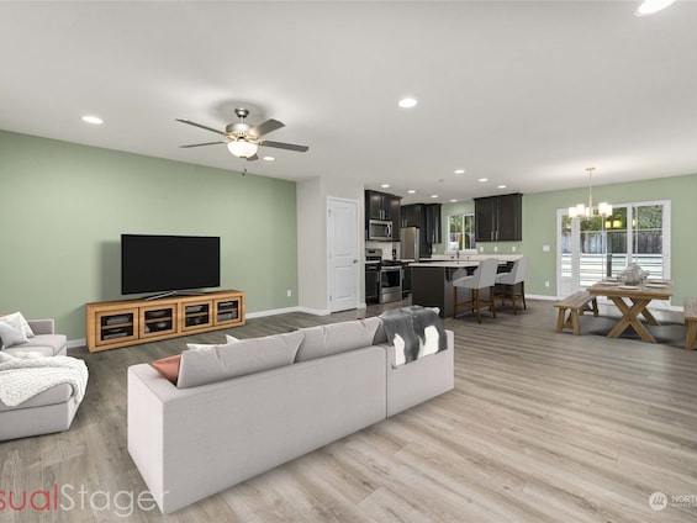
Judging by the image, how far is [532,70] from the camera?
264cm

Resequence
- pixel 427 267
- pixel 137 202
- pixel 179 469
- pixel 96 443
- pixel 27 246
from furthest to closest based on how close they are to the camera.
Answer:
pixel 427 267, pixel 137 202, pixel 27 246, pixel 96 443, pixel 179 469

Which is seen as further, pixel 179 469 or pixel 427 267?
pixel 427 267

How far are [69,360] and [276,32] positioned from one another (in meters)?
2.81

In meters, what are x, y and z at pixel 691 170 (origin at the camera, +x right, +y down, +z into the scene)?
(5.91, -1.56, 6.09)

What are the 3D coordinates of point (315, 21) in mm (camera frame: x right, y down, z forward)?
(-196, -1405, 2051)

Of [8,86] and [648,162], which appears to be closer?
[8,86]

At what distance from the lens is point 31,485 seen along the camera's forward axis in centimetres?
177

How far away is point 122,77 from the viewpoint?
2.69m

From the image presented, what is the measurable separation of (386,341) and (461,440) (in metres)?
0.77

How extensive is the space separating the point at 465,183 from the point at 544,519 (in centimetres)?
631

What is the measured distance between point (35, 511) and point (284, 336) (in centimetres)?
134

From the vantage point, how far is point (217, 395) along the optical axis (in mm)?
1673

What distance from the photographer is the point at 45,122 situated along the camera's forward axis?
12.0 ft

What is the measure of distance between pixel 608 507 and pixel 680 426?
1.26 metres

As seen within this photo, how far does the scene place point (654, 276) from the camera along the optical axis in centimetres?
694

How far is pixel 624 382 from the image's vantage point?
3.11 metres

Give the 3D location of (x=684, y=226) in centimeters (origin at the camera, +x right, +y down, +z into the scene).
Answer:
(620, -65, 653)

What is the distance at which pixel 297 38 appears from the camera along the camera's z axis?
7.28 feet

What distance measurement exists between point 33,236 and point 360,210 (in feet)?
16.6

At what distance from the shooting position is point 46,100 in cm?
311

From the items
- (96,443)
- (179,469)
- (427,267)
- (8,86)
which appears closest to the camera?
(179,469)
